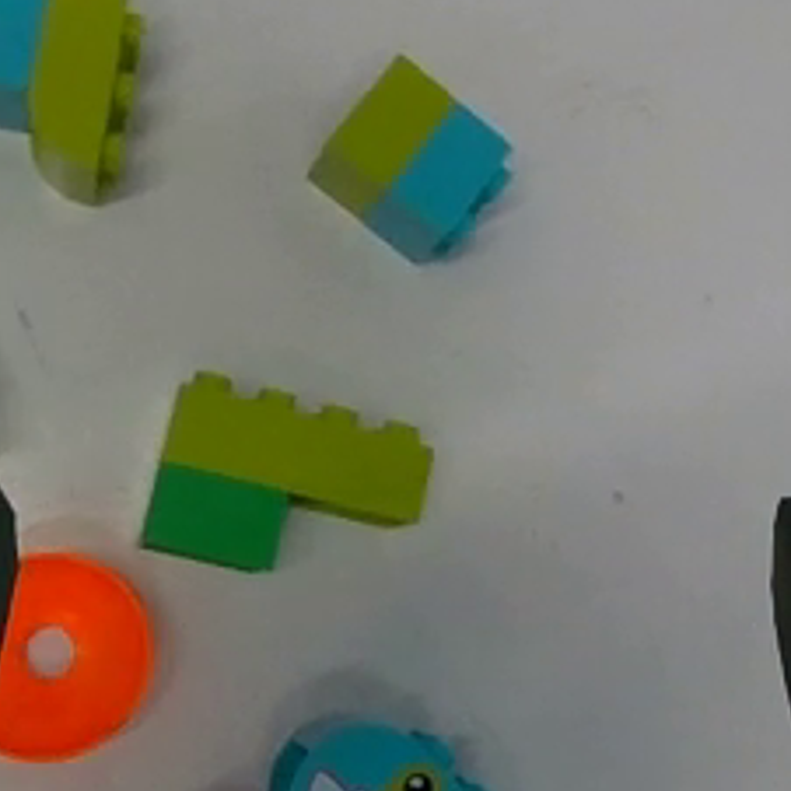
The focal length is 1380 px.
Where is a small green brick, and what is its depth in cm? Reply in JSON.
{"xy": [218, 519], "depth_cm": 31.8}
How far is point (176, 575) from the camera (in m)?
0.344
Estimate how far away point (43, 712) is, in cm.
31.4
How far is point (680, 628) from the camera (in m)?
0.377
